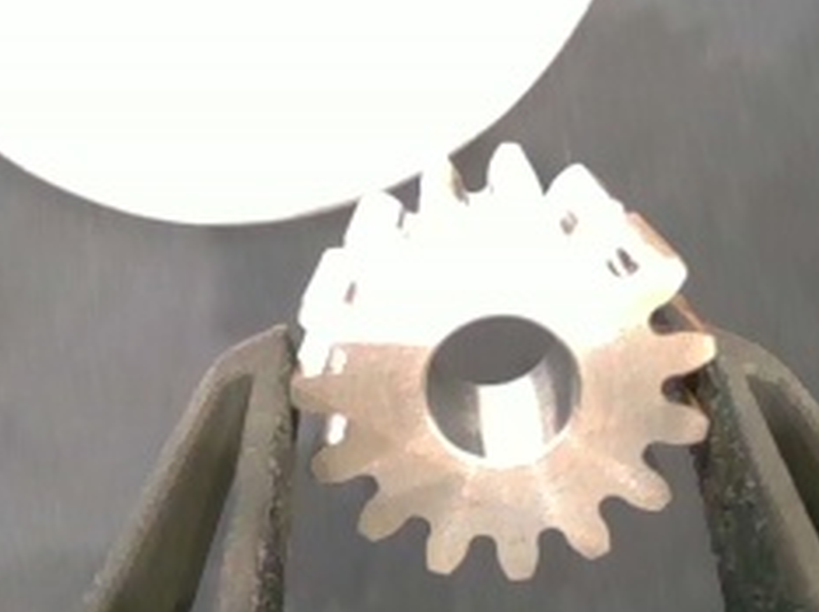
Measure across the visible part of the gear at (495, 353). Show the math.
Real size ≈ 3.7 cm
Edge pixels: (432, 174), (557, 530)
Size in pixels = √((557 − 432)² + (530 − 174)²) = 377 px
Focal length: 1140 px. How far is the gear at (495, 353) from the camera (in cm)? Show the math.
Depth = focal length × real size / size in pixels = 1140 × 3.7 / 377 = 11.2 cm
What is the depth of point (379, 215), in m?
0.11
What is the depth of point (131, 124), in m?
0.19
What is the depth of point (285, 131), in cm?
18.6
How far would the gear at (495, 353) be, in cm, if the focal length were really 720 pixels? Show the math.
Depth = focal length × real size / size in pixels = 720 × 3.7 / 377 = 7.1 cm
